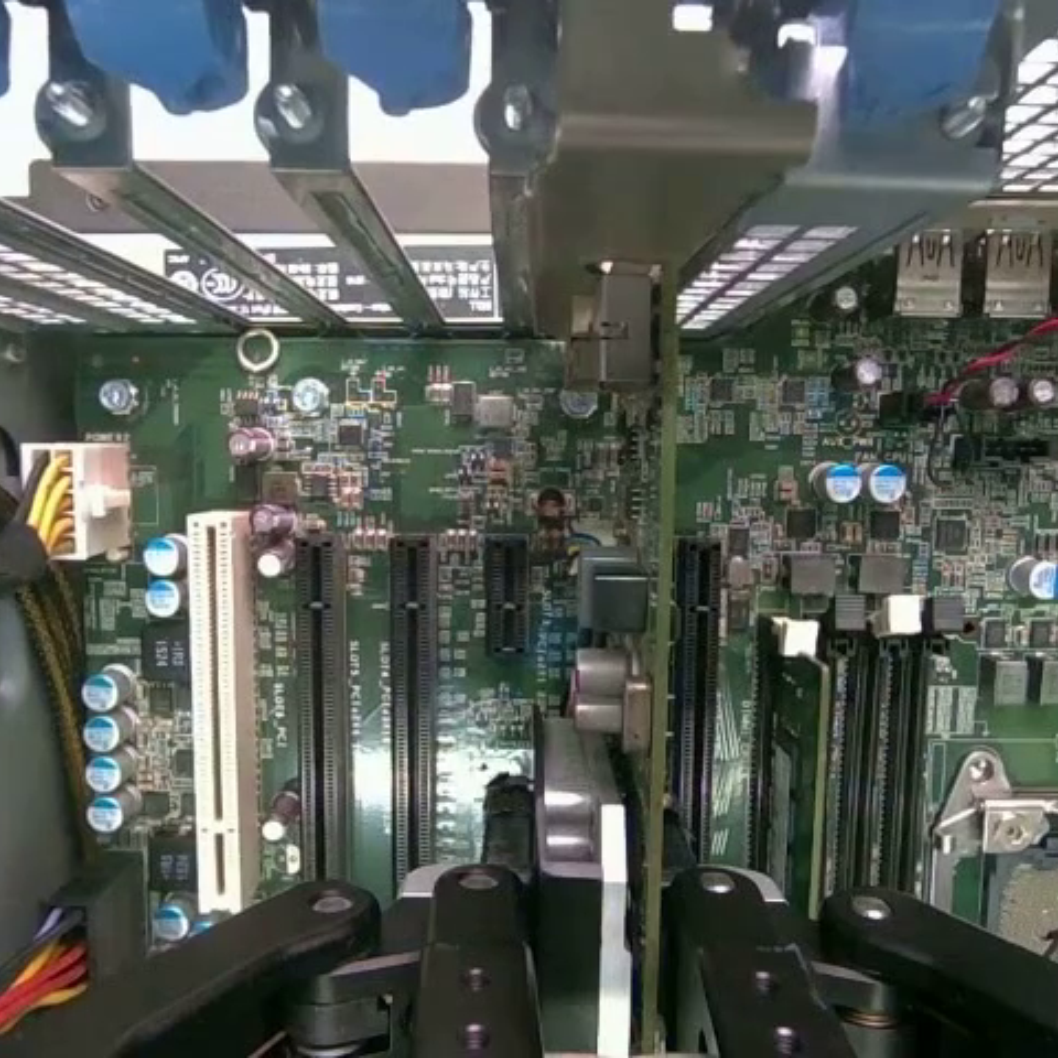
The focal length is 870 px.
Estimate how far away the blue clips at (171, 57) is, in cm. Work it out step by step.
Real span ≈ 1.2 cm
Edges: (87, 57), (247, 57)
Apparent span = 247 − 87 = 160 px
Depth = focal length × real span / apparent span = 870 × 1.2 / 160 = 6.5 cm
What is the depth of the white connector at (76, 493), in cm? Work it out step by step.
Real span ≈ 2.2 cm
Edges: (76, 444), (76, 558)
Apparent span = 558 − 444 = 114 px
Depth = focal length × real span / apparent span = 870 × 2.2 / 114 = 16.8 cm
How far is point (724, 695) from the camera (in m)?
0.194
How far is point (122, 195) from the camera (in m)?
0.089
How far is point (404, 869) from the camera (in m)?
0.196
